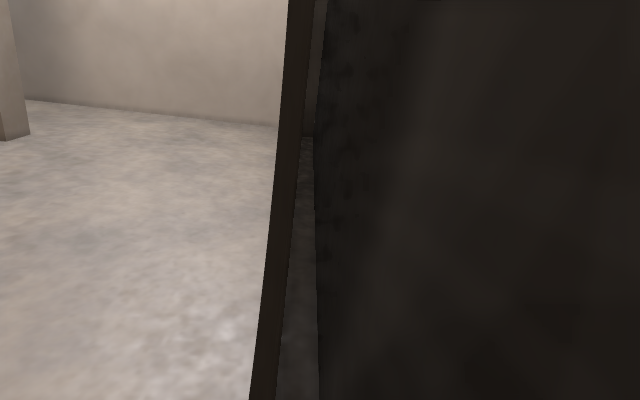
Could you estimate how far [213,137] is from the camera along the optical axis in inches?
82.35

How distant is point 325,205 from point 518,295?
2.431 ft

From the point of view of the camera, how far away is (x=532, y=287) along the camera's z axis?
0.345ft

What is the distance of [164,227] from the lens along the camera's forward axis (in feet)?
3.483

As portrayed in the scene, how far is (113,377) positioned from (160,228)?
0.520m

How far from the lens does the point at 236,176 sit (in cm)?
153.3

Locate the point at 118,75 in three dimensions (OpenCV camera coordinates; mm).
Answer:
(-1301, -804, 2407)

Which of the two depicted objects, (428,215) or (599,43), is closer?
(599,43)

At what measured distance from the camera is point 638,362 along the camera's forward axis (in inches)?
2.83

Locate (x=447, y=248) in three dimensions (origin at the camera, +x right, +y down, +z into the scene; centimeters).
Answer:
(5.6, 2.1, 16.5)

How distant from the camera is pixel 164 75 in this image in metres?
2.413

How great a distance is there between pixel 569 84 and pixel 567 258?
46 millimetres

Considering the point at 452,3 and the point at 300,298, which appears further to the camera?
the point at 300,298

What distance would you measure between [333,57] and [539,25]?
104.2 cm

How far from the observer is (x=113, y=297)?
76.3cm

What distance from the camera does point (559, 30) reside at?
104 mm

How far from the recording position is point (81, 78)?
7.900 ft

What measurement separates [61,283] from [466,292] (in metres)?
0.890

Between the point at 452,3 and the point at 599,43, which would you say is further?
the point at 452,3

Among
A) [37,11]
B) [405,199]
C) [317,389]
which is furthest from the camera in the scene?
[37,11]

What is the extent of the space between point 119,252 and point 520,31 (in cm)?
98.9

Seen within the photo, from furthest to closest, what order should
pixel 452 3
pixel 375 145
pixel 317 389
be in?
pixel 317 389 > pixel 375 145 > pixel 452 3

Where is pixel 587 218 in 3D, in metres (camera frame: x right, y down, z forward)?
(0.063, 0.004, 0.088)
